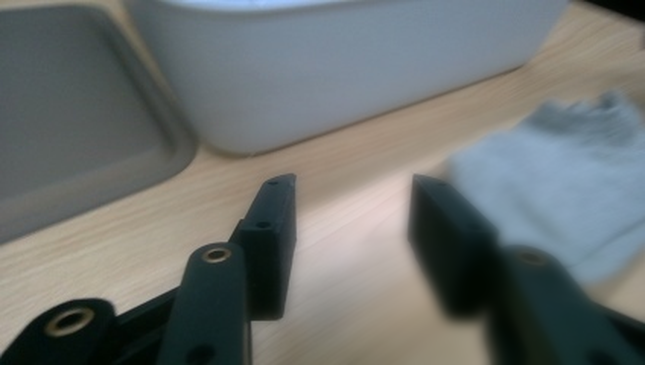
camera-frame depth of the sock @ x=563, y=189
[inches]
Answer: 6.6
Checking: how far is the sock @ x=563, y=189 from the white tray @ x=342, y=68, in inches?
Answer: 5.1
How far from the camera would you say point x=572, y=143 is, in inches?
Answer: 7.5
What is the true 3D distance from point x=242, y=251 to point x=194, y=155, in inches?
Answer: 4.8
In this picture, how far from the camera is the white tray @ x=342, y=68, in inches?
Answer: 6.5
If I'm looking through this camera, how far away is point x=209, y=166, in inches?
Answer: 6.8
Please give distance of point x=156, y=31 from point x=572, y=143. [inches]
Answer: 8.8
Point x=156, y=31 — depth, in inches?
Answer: 5.2
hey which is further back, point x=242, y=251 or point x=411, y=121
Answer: point x=411, y=121
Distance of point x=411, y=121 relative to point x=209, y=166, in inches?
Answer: 5.1
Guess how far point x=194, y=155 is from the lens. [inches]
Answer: 6.9
